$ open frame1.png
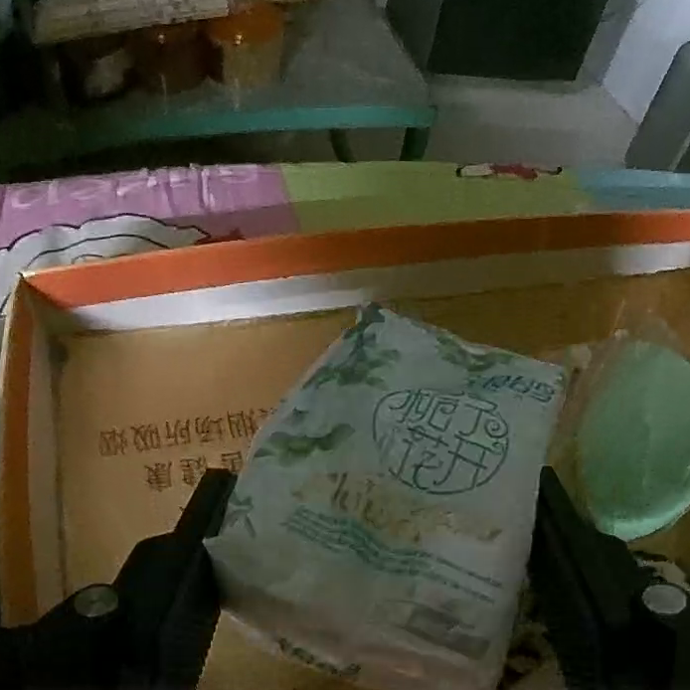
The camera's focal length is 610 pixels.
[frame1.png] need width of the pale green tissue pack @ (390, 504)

2.0 in

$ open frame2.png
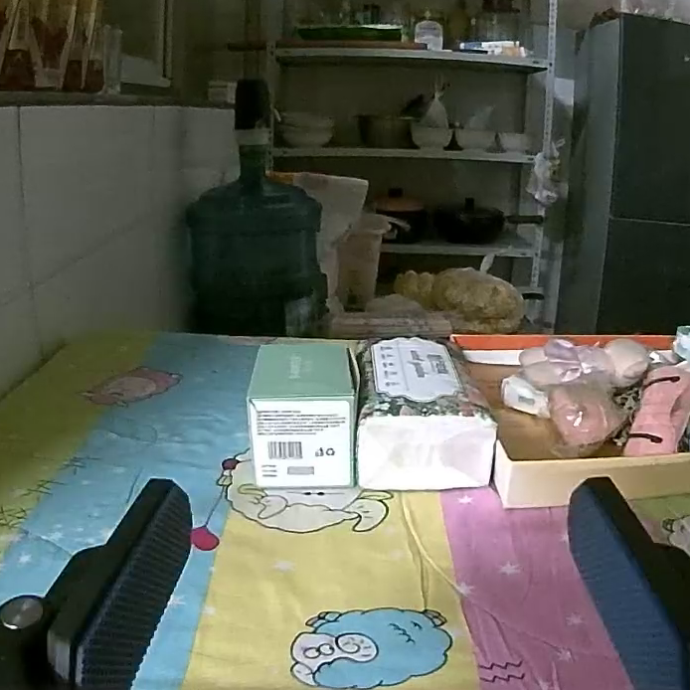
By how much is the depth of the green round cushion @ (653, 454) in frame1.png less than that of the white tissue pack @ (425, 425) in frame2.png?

8.9 in

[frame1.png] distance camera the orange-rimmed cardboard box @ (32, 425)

5.1 in

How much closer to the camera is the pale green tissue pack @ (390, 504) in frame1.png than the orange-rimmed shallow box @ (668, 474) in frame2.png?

10.1 in

